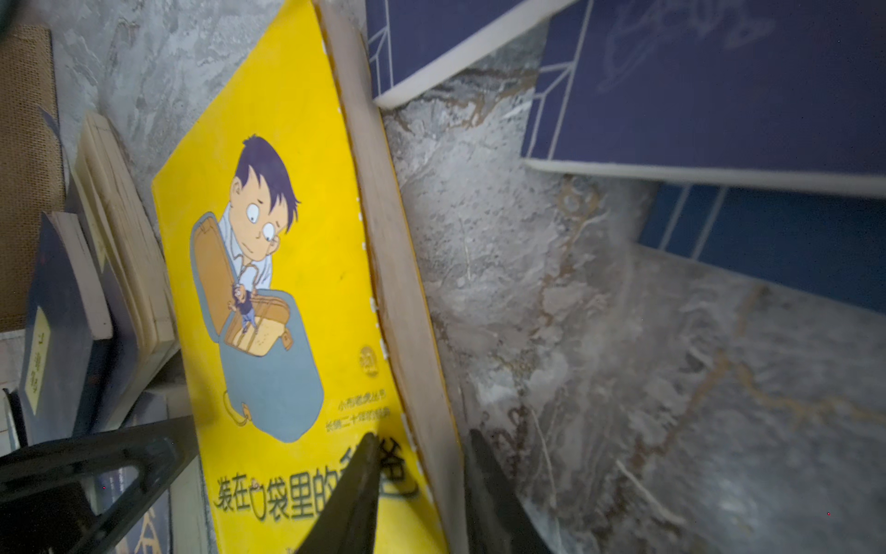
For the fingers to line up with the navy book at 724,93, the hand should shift 5.2 cm right.
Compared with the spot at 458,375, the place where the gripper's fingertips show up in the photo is lower.
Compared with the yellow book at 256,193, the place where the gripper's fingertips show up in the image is lower.
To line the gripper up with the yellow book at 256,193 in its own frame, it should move 6.6 cm left and 6.0 cm up.
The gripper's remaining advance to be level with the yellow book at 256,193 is 5.7 cm.
